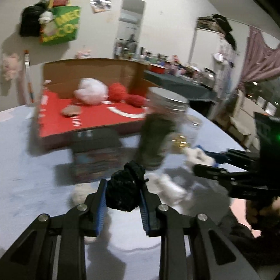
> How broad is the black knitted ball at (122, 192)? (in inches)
That'd be about 1.1 in.
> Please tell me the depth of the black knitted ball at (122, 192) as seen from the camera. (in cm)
The camera is 9.6 cm from the black knitted ball at (122, 192).
